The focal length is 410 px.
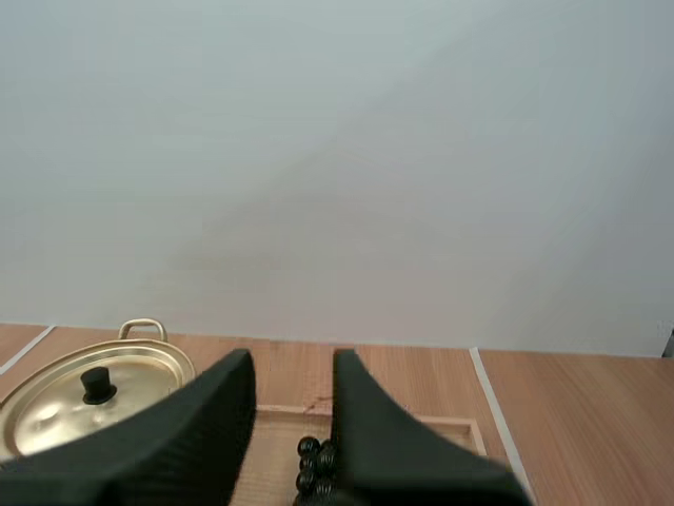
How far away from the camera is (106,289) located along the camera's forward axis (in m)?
0.564

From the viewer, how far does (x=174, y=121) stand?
1.505 feet

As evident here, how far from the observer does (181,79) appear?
0.439 meters

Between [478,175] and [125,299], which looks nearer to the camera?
[478,175]

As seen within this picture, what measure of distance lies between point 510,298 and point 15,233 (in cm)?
65.6

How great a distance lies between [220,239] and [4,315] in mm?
369

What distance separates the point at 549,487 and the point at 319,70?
466 mm

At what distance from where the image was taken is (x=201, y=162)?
0.477 meters

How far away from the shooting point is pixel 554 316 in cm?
53.2

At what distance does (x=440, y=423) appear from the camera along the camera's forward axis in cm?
41.5

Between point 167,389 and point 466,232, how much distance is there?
1.207ft

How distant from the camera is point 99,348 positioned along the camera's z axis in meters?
0.437

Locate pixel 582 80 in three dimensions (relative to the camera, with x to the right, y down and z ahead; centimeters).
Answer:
(25.0, -18.2, 41.6)

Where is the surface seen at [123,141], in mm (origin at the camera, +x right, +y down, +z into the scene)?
(-252, -135, 472)

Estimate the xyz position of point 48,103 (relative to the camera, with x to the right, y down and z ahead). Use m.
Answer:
(-0.331, -0.175, 0.460)

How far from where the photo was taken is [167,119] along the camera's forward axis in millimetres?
458

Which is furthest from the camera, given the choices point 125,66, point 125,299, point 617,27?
point 125,299

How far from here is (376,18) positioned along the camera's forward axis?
0.403 meters

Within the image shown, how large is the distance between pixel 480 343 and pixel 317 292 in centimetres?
23.3

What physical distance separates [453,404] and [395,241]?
20.1cm

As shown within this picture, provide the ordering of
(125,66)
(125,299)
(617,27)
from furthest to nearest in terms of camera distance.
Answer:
(125,299)
(125,66)
(617,27)

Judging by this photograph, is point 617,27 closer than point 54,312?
Yes

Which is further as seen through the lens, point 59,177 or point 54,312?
point 54,312
